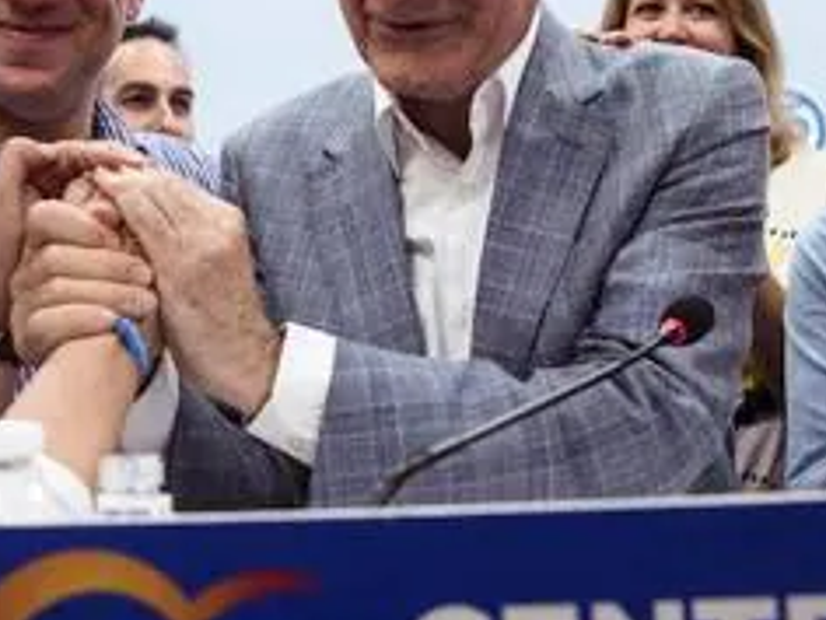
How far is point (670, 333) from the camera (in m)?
1.308
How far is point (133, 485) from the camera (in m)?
1.262
